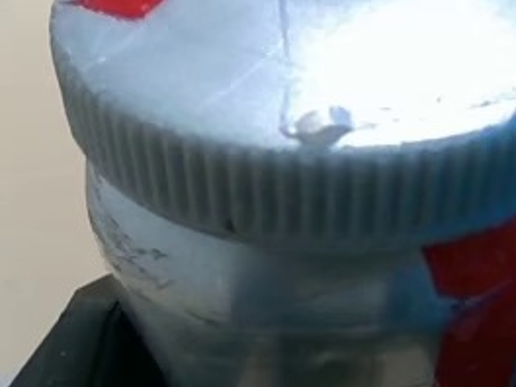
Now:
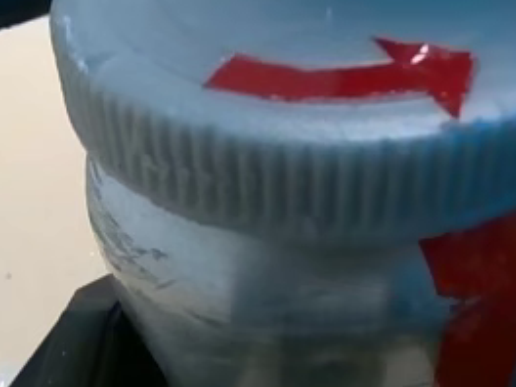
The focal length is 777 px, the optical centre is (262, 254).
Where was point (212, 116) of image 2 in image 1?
moved
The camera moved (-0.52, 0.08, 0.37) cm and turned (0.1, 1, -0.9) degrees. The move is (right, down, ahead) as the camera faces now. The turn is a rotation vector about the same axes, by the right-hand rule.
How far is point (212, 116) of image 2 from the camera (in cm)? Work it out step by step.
Match in image 1: it moved, so can't triangulate
Depth by eye ≈ 6.9 cm
